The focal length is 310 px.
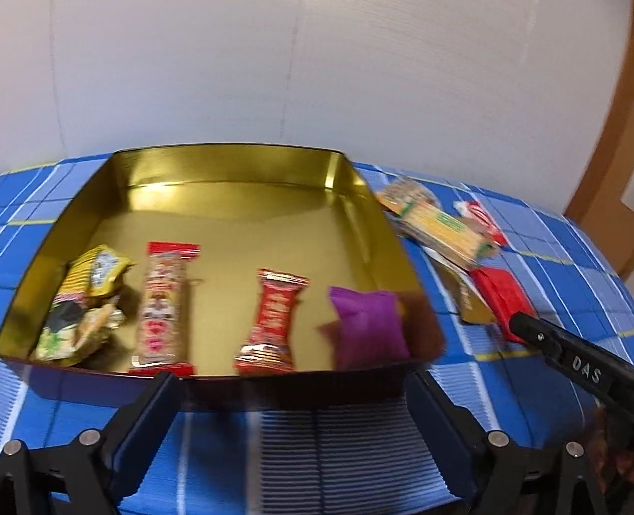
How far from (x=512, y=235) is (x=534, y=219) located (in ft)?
0.48

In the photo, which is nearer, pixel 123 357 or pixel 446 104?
pixel 123 357

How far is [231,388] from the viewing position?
134mm

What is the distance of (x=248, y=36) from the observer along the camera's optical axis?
0.34 metres

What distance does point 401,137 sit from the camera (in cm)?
48.6

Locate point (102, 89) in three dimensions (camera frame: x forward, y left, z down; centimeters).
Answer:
(33.7, 32.3, -27.7)

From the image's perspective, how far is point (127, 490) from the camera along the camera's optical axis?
0.05m

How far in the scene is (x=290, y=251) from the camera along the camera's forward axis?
27.7 cm

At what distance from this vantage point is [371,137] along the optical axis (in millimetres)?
482

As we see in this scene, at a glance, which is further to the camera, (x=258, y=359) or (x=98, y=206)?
(x=98, y=206)

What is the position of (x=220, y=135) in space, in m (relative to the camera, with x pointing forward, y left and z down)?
(0.443, 0.149, -0.197)

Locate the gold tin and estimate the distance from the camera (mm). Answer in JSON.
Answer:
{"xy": [225, 164], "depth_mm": 337}

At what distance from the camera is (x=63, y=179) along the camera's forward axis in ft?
1.06

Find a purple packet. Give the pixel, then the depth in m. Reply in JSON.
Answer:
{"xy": [367, 323], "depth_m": 0.190}

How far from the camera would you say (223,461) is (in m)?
0.14

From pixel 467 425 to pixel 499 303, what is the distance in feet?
0.76

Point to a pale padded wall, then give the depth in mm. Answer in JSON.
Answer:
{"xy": [246, 40], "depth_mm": 349}

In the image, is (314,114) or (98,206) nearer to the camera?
(98,206)

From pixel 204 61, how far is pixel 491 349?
0.50m

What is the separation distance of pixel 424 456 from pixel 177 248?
234 millimetres
